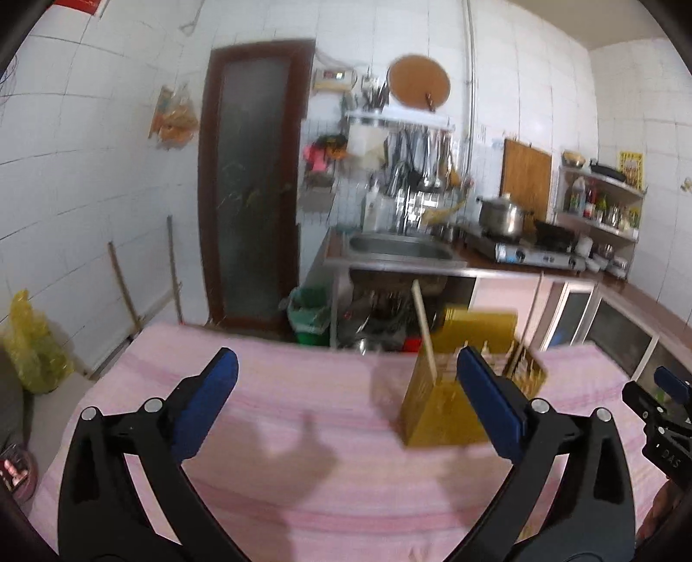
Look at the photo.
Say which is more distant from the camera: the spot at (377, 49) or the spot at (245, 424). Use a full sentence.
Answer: In this photo, of the spot at (377, 49) and the spot at (245, 424), the more distant one is the spot at (377, 49).
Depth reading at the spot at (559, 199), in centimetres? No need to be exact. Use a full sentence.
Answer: The camera sees the spot at (559, 199) at a depth of 141cm.
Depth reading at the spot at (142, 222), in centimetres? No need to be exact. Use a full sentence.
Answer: The camera's distance to the spot at (142, 222) comes out to 117cm.
